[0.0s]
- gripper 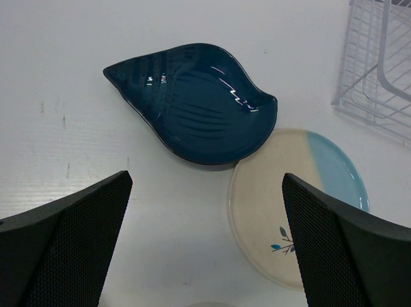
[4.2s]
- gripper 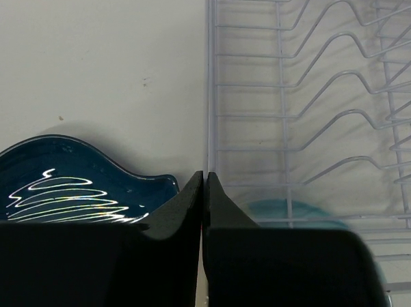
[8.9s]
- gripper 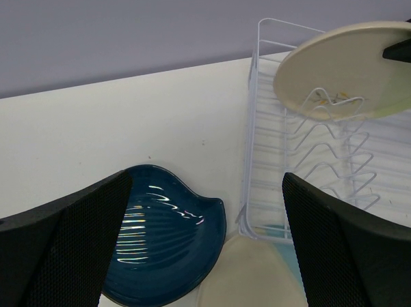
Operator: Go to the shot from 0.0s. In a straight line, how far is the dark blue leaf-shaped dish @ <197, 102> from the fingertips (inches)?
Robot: ~8.2 inches.
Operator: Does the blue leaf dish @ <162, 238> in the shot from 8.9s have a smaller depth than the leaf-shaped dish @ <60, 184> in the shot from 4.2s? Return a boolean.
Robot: False
